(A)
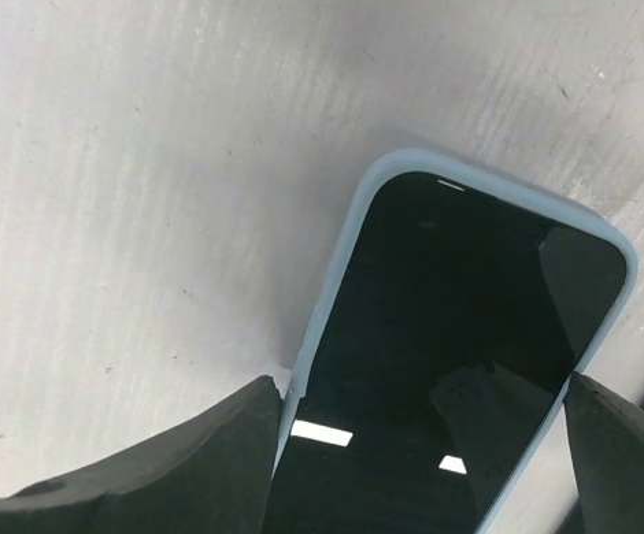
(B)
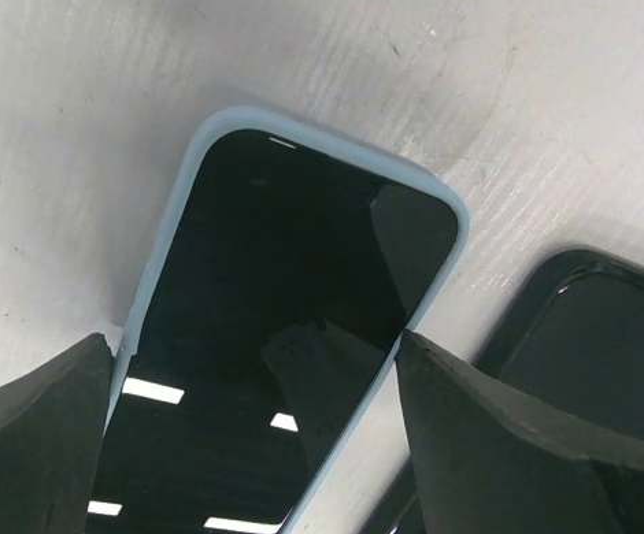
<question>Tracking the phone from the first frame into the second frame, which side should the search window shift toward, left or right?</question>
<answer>left</answer>
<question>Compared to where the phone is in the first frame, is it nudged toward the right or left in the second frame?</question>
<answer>left</answer>
